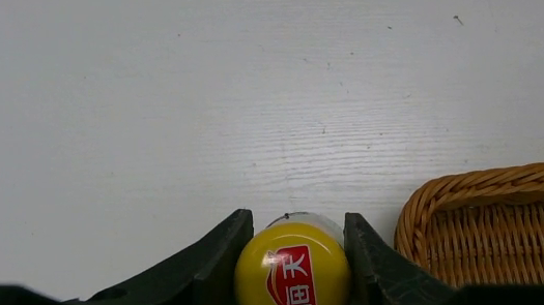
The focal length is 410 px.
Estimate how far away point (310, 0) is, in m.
0.327
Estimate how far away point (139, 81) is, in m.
0.320
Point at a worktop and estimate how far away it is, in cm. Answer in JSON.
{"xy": [299, 48], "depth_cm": 32.1}
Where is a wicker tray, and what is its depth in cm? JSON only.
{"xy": [527, 182], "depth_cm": 24.2}
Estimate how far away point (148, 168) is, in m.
0.309
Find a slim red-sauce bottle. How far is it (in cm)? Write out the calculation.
Location: (293, 280)
Edges: (234, 278), (349, 278)
Size in pixels = 349 - 234 = 115 px
Real size ~ 3.2 cm
Distance from the camera = focal length * real size / size in pixels = 410 * 3.2 / 115 = 11.4 cm
